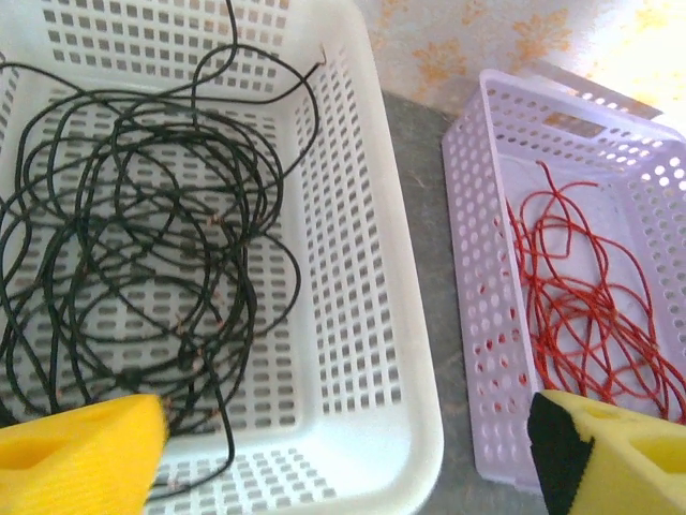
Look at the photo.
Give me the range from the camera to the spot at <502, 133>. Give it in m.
0.42 m
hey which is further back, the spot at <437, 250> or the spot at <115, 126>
the spot at <437, 250>
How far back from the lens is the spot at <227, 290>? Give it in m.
0.29 m
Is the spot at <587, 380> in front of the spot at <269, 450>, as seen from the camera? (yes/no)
no
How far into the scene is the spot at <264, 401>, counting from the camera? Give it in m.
0.27 m
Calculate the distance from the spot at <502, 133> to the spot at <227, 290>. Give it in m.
0.31 m
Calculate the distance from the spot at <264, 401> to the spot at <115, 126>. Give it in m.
0.21 m
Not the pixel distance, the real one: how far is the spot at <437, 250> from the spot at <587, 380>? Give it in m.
0.17 m
